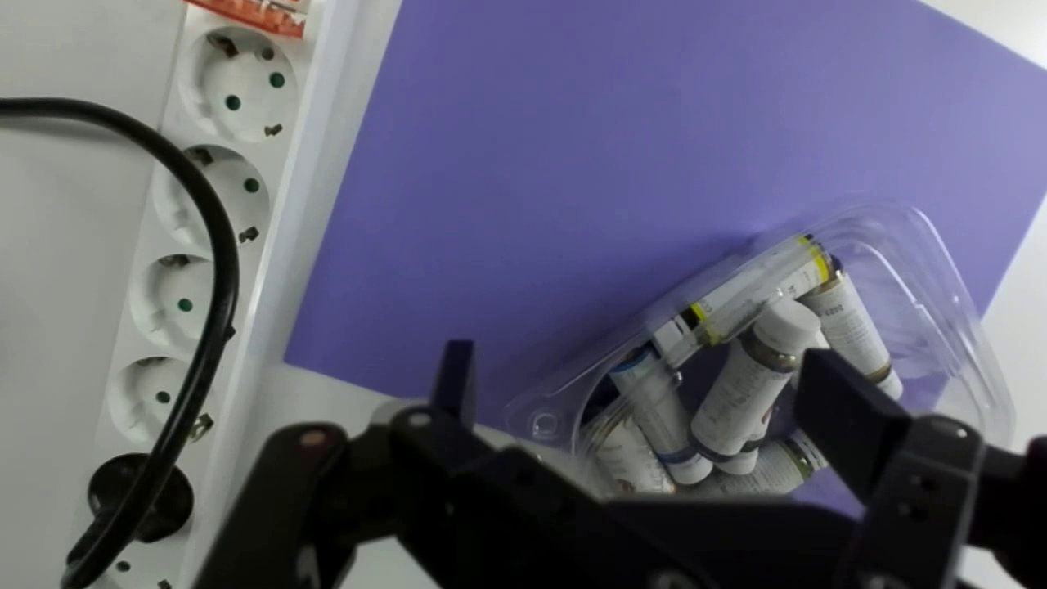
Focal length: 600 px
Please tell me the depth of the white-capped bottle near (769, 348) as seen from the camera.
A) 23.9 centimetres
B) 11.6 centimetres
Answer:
A
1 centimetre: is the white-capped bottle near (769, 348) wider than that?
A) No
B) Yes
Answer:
B
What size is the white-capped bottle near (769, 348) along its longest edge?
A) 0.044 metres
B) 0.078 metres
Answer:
B
